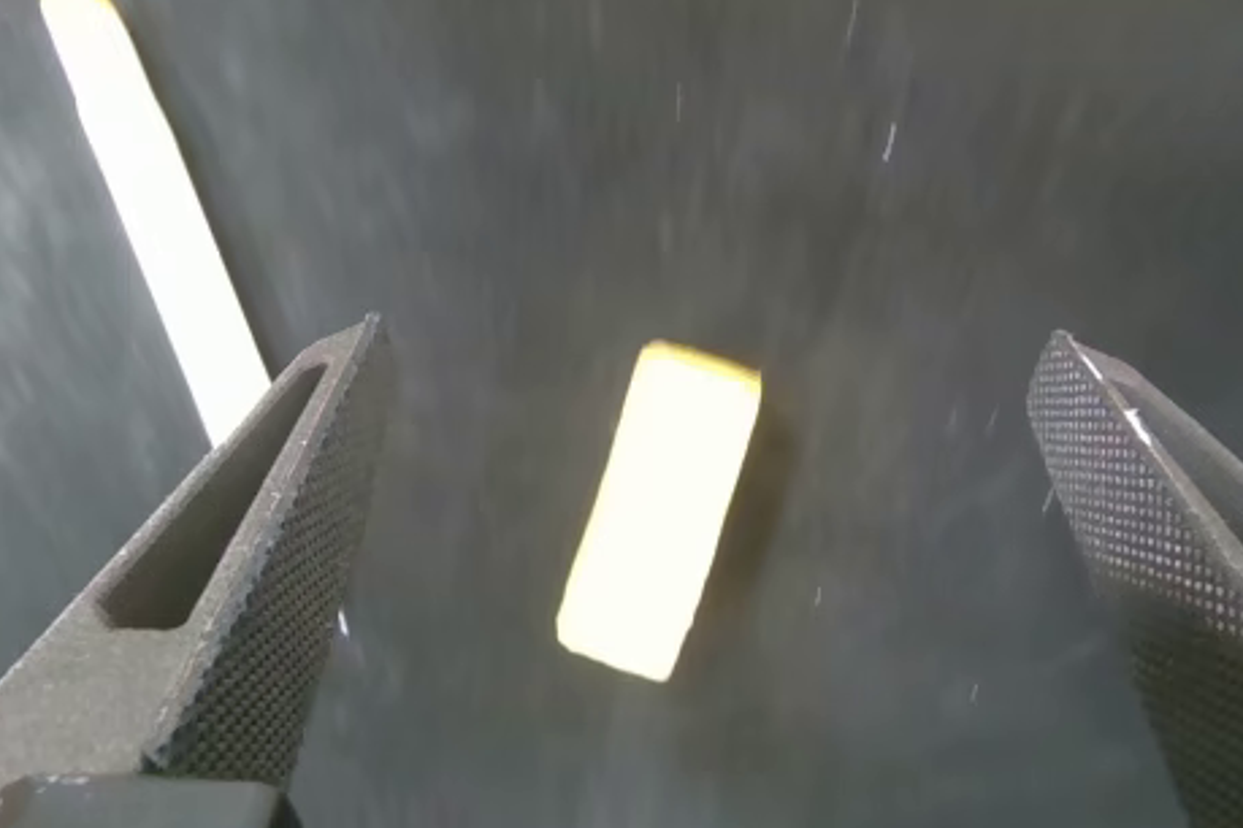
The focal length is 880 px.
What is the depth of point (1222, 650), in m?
0.084
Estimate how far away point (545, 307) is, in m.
0.215
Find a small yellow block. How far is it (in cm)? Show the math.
Position in the image: (643, 558)
Edge pixels: (610, 664), (707, 356)
Apparent size = √((707 − 610)² + (664 − 356)²) = 323 px
Real size ≈ 6.9 cm
Depth = focal length × real size / apparent size = 880 × 6.9 / 323 = 18.8 cm
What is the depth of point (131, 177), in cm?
21.8
